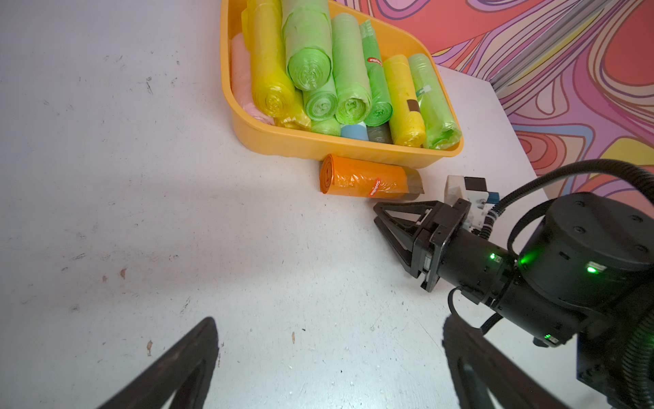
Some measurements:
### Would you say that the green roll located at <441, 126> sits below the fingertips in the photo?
No

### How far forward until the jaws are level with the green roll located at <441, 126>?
Around 264 mm

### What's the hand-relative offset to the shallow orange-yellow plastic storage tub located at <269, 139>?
63 mm left, 32 mm up, 185 mm forward

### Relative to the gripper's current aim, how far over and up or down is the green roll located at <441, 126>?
158 mm right, 31 mm up

